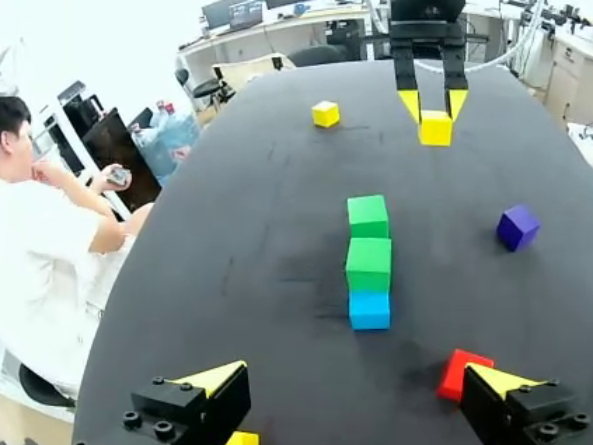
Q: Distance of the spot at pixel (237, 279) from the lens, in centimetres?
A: Approximately 29 cm
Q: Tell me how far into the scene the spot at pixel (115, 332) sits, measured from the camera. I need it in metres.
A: Approximately 0.29 m
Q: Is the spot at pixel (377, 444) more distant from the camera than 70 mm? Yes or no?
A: Yes
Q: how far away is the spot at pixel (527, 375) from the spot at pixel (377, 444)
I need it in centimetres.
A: Approximately 13 cm
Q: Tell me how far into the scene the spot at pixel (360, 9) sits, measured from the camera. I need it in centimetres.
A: Approximately 185 cm
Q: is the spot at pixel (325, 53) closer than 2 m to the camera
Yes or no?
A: Yes
